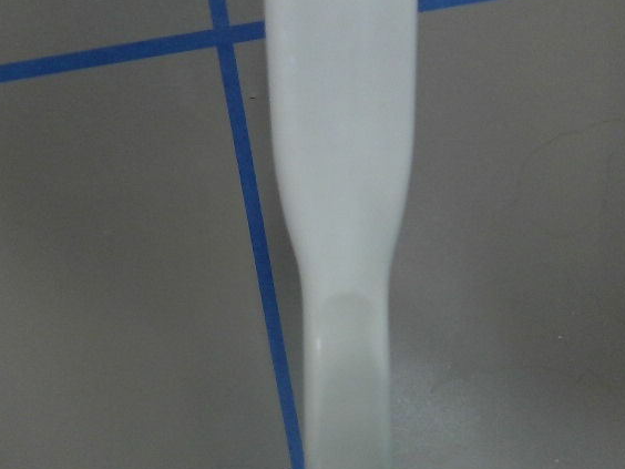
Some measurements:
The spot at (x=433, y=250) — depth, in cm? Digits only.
34.4
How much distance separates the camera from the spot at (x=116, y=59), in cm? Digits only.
30.1
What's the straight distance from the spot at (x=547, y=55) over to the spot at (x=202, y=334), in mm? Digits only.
285
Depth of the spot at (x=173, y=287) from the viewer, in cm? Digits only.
34.0
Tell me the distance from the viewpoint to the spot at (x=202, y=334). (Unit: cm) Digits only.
35.0
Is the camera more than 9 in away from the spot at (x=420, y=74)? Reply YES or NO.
YES
